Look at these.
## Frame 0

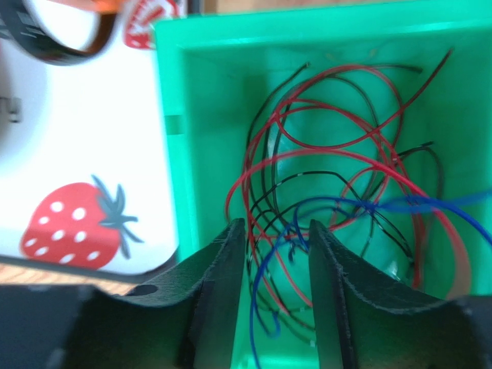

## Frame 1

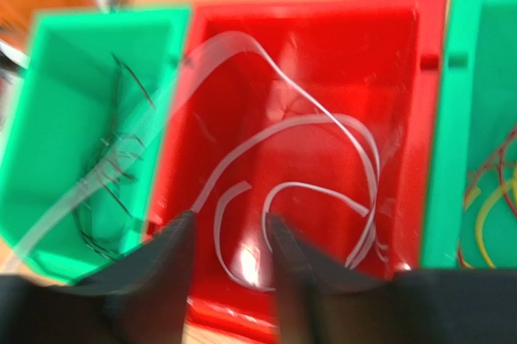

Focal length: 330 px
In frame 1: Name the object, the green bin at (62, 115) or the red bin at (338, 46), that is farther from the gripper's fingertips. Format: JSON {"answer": "green bin"}
